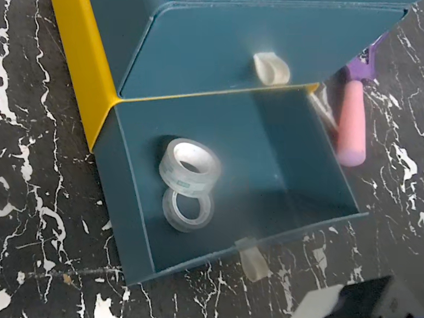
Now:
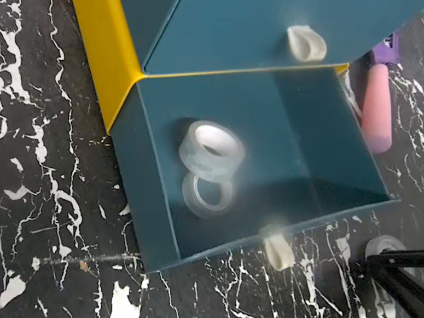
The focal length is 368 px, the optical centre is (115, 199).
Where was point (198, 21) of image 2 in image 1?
[167, 51]
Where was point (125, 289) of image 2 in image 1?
[107, 301]
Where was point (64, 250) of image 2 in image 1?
[48, 264]
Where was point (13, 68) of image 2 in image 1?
[1, 90]
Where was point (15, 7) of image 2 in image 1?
[3, 32]
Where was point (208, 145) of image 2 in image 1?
[186, 162]
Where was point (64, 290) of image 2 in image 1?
[48, 303]
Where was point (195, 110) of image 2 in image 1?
[174, 128]
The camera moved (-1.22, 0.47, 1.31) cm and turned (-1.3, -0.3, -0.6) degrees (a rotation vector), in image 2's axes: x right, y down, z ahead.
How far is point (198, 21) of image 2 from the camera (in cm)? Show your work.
Same point in image 1: (167, 51)
Lens distortion: small, but non-square pixels can throw off triangulation
Depth ≈ 18.7 cm
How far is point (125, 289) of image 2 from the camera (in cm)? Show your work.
Same point in image 1: (107, 301)
Lens distortion: small, but non-square pixels can throw off triangulation
Depth ≈ 25.5 cm
